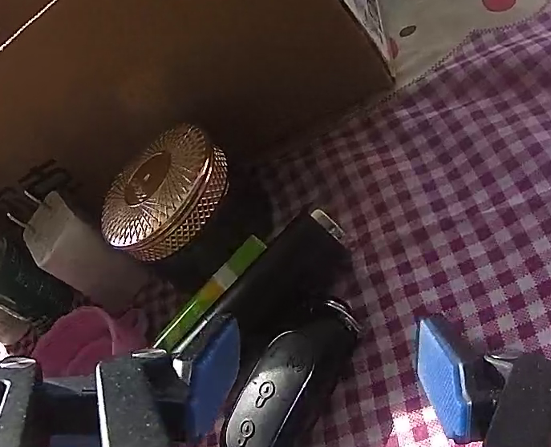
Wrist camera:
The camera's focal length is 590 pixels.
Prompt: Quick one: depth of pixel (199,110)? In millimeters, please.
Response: Roughly 231 mm from the viewpoint.

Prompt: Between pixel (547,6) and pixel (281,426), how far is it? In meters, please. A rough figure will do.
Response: It's about 0.17 m.

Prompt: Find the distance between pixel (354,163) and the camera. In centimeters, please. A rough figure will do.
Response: About 21 cm.

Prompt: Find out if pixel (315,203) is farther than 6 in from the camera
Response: Yep

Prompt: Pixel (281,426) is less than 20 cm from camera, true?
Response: Yep

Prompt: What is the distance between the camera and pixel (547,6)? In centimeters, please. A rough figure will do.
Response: Roughly 20 cm.

